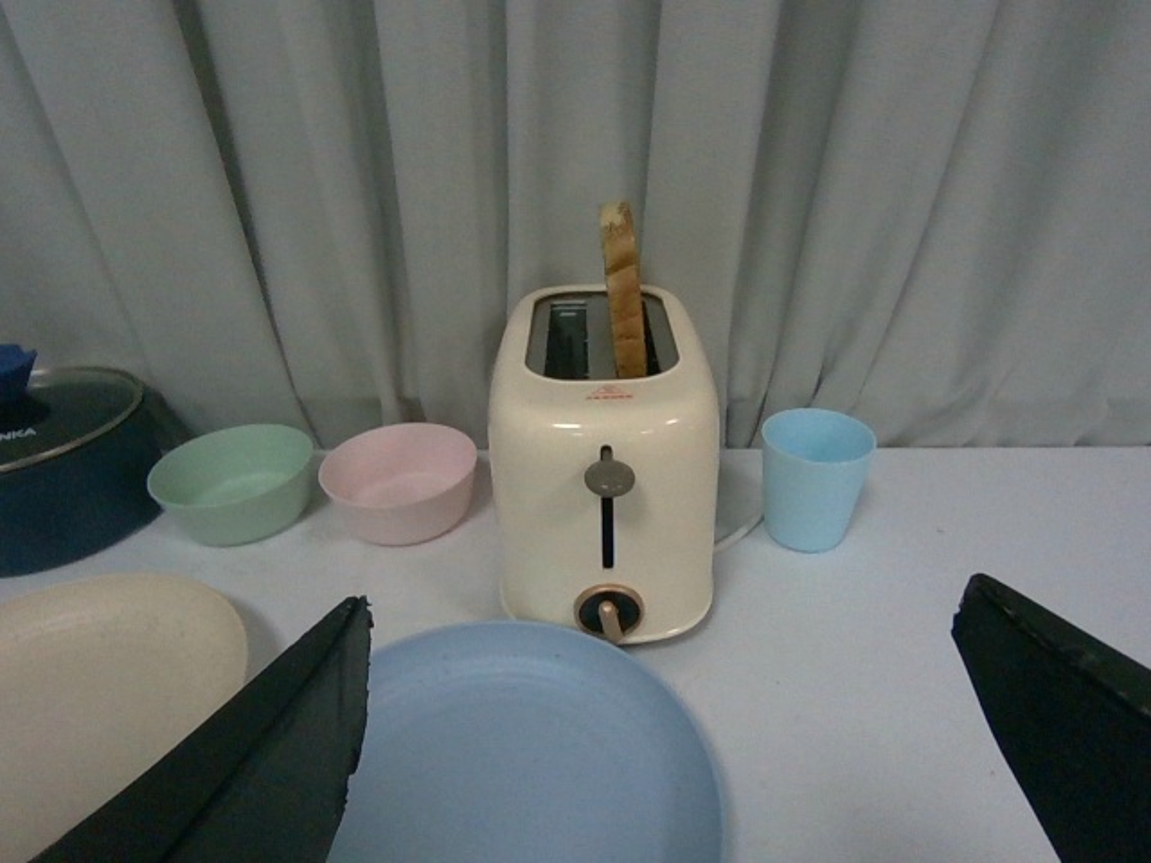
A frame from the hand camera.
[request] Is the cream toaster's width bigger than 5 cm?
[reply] yes
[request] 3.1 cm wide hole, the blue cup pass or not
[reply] no
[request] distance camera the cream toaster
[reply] approx. 35.3 cm
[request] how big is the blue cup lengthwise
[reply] approx. 10.3 cm
